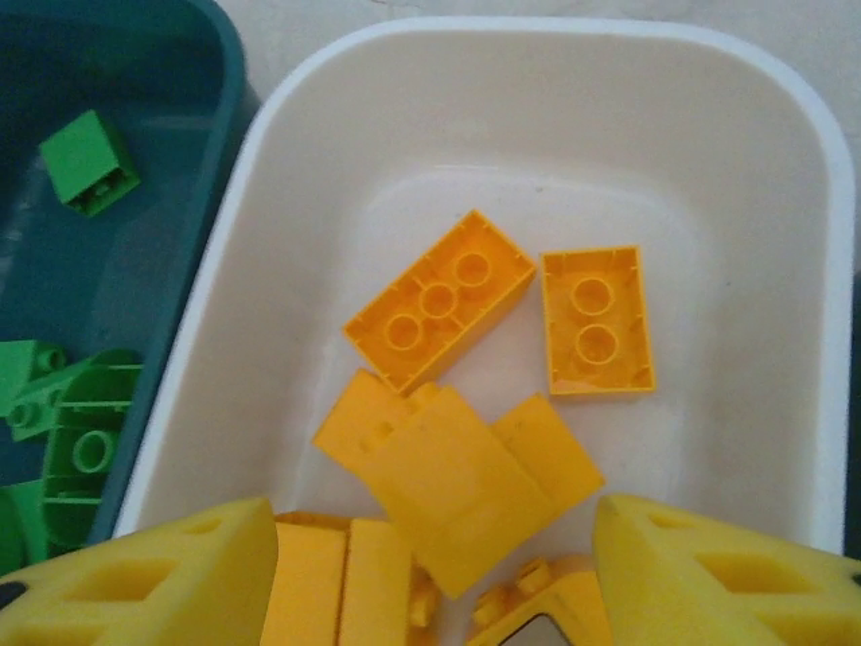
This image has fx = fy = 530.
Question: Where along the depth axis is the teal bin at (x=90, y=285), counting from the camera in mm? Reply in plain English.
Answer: Approximately 239 mm.

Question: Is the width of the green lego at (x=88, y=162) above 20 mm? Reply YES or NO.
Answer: YES

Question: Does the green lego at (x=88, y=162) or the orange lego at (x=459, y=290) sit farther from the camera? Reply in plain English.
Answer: The green lego is farther.

